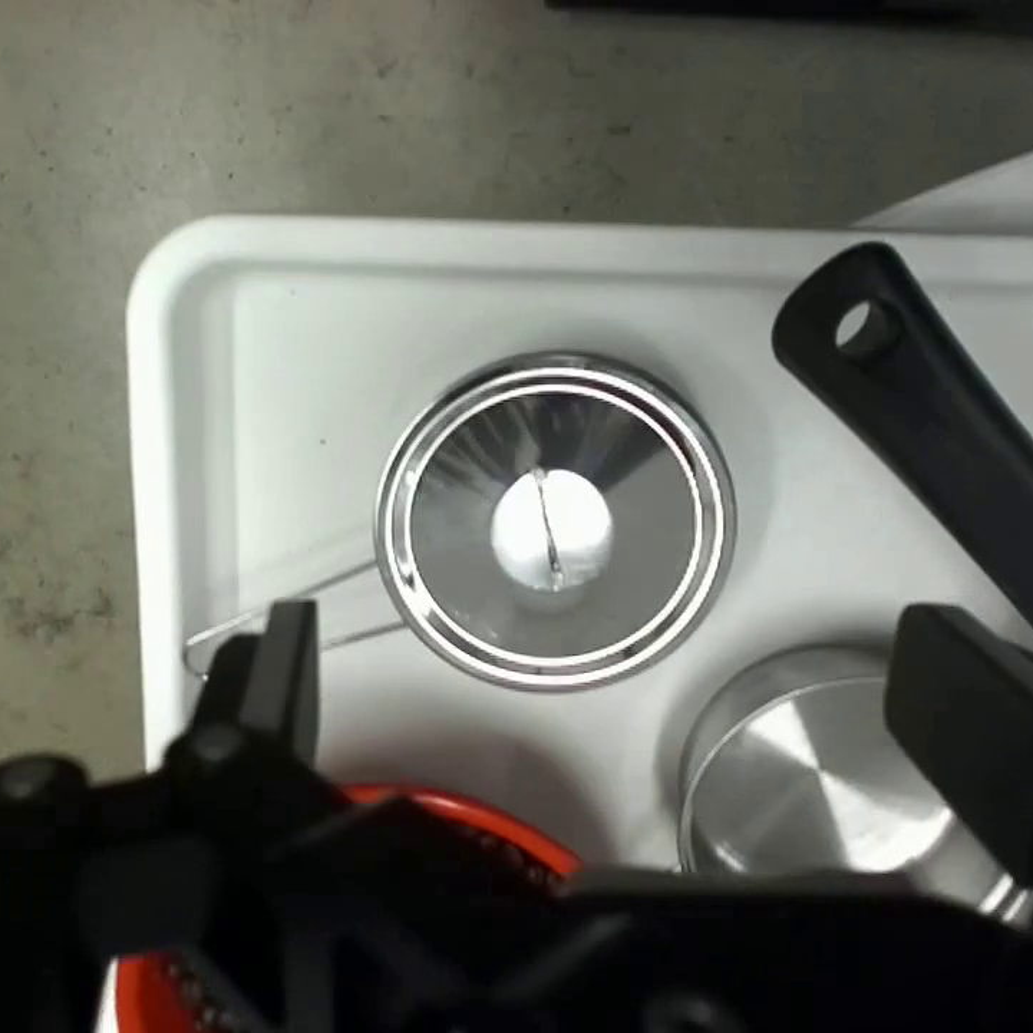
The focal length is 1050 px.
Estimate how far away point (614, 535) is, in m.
0.296
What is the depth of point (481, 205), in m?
1.014
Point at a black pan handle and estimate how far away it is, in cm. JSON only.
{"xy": [1003, 459], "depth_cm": 22.6}
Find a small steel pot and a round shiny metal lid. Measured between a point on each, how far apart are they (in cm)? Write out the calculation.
Small steel pot: at (804, 776), depth ≈ 32.3 cm
Round shiny metal lid: at (550, 619), depth ≈ 30.4 cm
Offset across the image ≈ 9.5 cm
Depth offset = 32.3 - 30.4 = 1.9 cm
Straight-line distance = sqrt(offset across the image^2 + depth offset^2) = sqrt(9.5^2 + 1.9^2) = 9.7 cm
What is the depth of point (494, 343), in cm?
31.0
